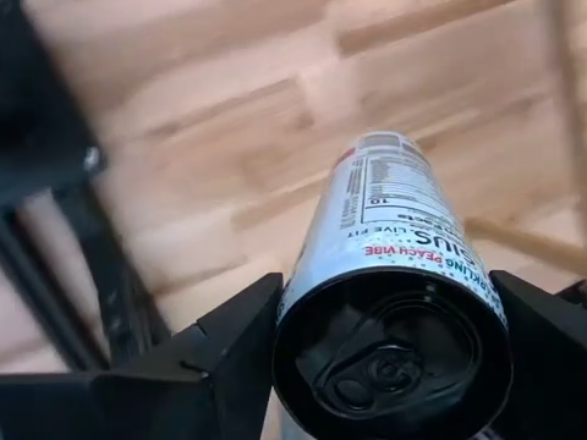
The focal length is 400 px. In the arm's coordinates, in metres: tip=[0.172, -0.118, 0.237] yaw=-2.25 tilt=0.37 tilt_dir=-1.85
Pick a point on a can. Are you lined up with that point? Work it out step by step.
Can: at (391, 368)
Where the gripper would land: (386, 292)
Error right in the image ≈ -0.011 m
Error up in the image ≈ -0.006 m
Image right, in the arm's axes = (cos(yaw), sin(yaw)) = (cos(-2.25), sin(-2.25)) = (-0.628, -0.778)
Image up, in the arm's axes = (-sin(yaw), cos(yaw)) = (0.778, -0.628)
Move = error right * image right + error up * image up = -0.011 * (-0.628, -0.778) + (-0.006) * (0.778, -0.628) = (0.002, 0.012) m
Goal = tip + move = (0.172, -0.118) + (0.002, 0.012) = (0.174, -0.106) m
Distance to move = sqrt(0.002^2 + 0.012^2) = 0.012 m
Lined up (within 0.02 m)? 0.012 < 0.02, so yes
